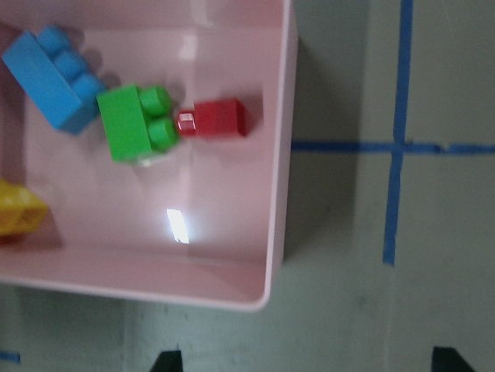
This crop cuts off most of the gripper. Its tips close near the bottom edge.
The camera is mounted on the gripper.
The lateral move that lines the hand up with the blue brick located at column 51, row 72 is 218mm left.
